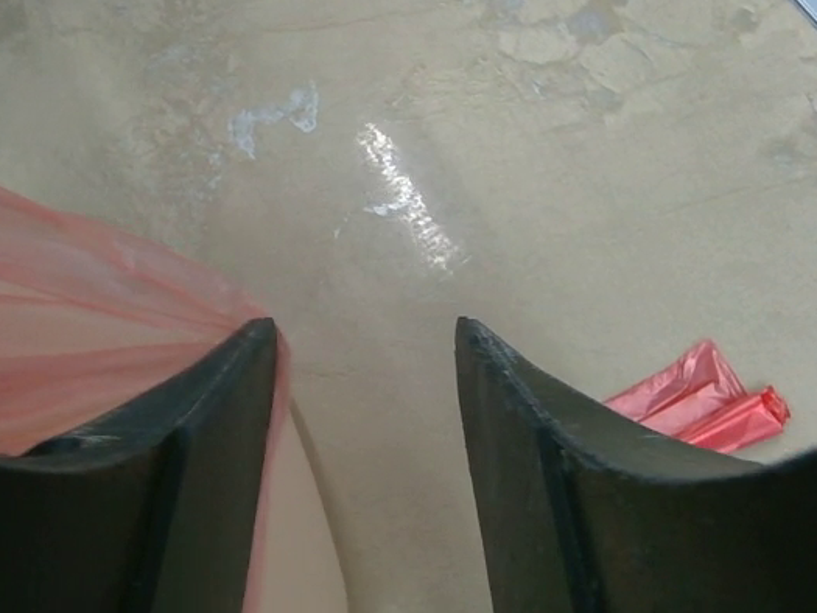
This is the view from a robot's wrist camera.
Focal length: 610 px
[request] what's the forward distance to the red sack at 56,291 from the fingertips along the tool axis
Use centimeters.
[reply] 12.7 cm more.
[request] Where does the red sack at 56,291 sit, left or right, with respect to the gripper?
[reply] Should be left.
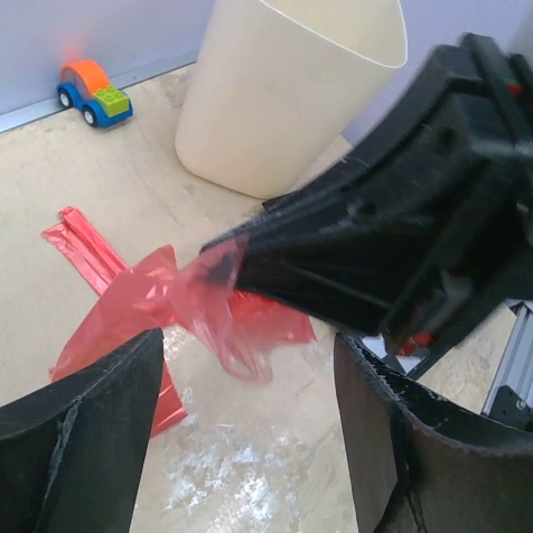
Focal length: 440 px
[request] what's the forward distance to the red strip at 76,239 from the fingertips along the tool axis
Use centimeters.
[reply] 27.2 cm more.
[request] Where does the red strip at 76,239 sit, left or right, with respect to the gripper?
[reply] Should be left.
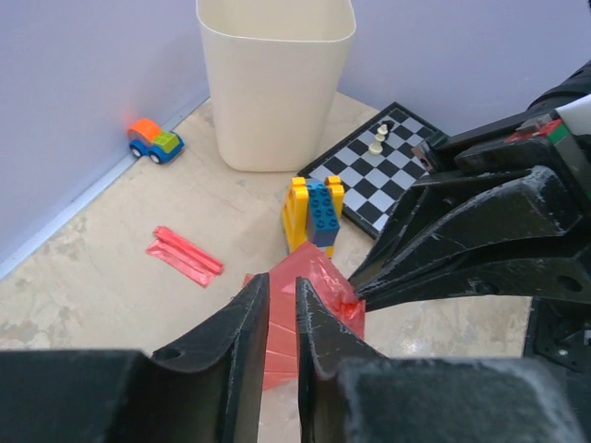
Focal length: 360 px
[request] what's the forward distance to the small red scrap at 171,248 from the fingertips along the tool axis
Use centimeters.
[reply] 26.1 cm more.
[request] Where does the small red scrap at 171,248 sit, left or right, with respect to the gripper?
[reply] Should be left.
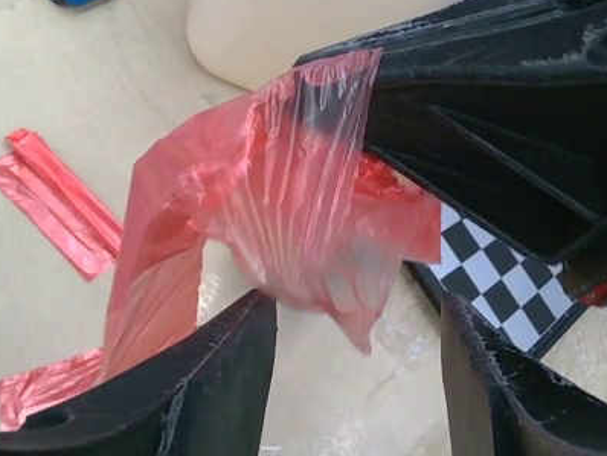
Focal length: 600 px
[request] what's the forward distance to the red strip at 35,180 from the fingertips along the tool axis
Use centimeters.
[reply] 22.6 cm more.
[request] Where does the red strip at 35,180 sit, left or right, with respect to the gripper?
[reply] Should be left.
